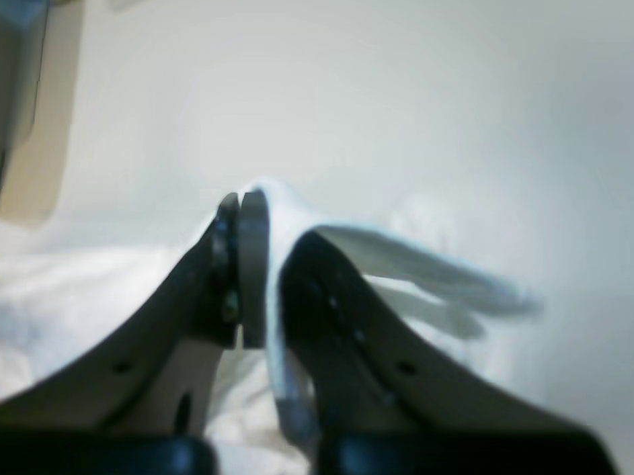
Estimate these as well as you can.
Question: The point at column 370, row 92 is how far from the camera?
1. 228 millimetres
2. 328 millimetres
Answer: 2

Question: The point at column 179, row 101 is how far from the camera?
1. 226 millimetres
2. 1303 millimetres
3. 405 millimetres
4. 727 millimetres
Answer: 3

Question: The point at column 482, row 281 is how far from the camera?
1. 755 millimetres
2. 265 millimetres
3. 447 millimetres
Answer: 2

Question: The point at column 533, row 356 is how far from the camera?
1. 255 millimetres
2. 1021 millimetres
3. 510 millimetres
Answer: 1

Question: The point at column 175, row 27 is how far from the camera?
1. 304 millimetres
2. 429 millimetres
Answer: 2

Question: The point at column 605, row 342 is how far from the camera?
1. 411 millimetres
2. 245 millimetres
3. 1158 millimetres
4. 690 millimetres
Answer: 2

